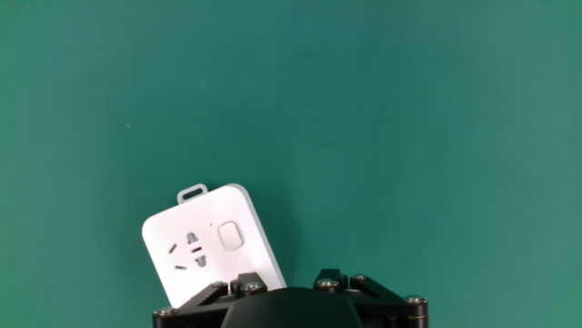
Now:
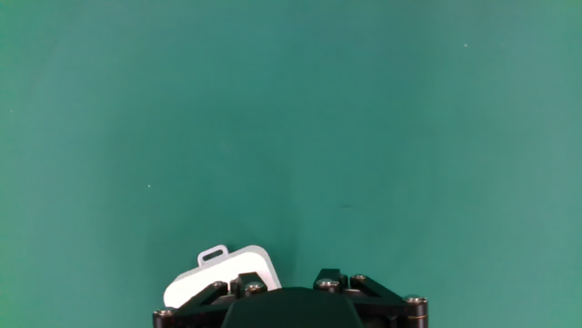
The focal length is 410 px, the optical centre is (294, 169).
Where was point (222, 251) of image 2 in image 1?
[201, 190]
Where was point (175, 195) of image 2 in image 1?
[156, 136]
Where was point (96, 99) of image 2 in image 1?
[77, 39]
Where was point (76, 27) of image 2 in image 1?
out of view
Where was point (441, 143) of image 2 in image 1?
[422, 86]
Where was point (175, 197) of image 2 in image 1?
[155, 138]
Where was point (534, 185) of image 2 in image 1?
[514, 128]
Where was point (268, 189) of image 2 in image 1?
[249, 130]
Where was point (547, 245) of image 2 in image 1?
[527, 189]
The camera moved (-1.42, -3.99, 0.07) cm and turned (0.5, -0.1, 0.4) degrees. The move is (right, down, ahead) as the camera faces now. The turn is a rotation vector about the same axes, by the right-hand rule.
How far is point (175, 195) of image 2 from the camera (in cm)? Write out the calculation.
Match in image 1: (156, 136)
Lens distortion: small
With the camera's turn undone = (156, 136) rotated by (-0.5, 0.1, -0.4) degrees = (157, 141)
Shift in y = 141 − 195 = -54 px
Pixels from centre = 141 − 169 = -28 px
Depth = (focal length × move down − pixels from centre × move ahead) / shift = (410 × (-3.99) − (-28) × 0.07) / (-54) = (-1635.9 − (-1.96)) / (-54) = -1633.94 / (-54) = 30.3 cm
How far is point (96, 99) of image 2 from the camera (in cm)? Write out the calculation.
Match in image 1: (77, 39)
Lens distortion: small
With the camera's turn undone = (77, 39) rotated by (-0.5, 0.1, -0.4) degrees = (78, 45)
Shift in y = 45 − 99 = -54 px
Pixels from centre = 45 − 169 = -124 px
Depth = (focal length × move down − pixels from centre × move ahead) / shift = (410 × (-3.99) − (-124) × 0.07) / (-54) = (-1635.9 − (-8.68)) / (-54) = -1627.22 / (-54) = 30.1 cm
